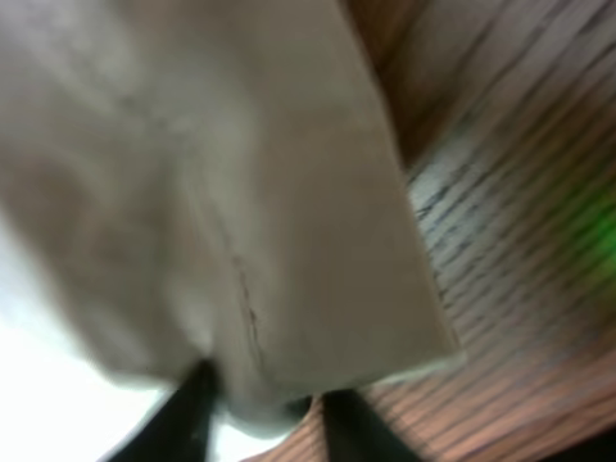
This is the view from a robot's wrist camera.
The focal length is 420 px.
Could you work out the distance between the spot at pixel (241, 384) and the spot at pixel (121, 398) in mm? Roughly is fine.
around 43 mm

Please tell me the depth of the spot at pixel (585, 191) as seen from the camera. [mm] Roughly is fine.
around 72 mm

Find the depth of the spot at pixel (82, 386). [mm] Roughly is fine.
around 101 mm

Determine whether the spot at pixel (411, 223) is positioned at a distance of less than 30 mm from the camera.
nope

